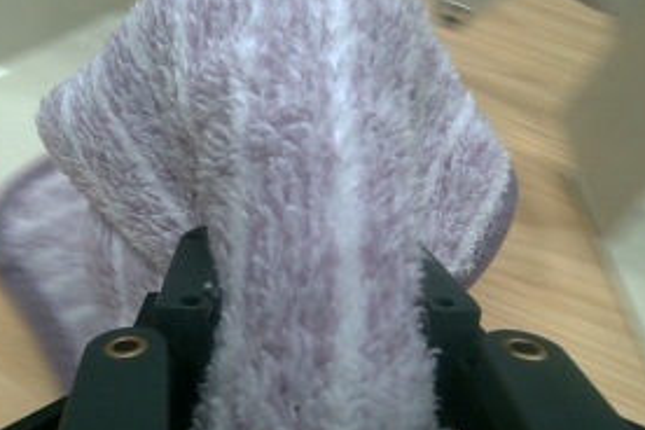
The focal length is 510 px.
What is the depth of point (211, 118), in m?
0.09
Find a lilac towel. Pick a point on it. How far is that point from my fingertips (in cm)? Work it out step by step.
Where the fingertips would meet: pixel (293, 279), depth ≈ 11.2 cm
Lilac towel: pixel (267, 118), depth ≈ 8.6 cm
Ahead = object depth − fingertip depth = 8.6 − 11.2 = -2.6 cm
Right of the fingertips ≈ -0.6 cm
Down from the fingertips ≈ -2.9 cm
Straight-line distance = √(ahead² + right² + down²) = √((-2.6)² + (-0.6)² + (-2.9)²) = 3.9 cm
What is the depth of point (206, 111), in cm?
9.3
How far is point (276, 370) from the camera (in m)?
0.07
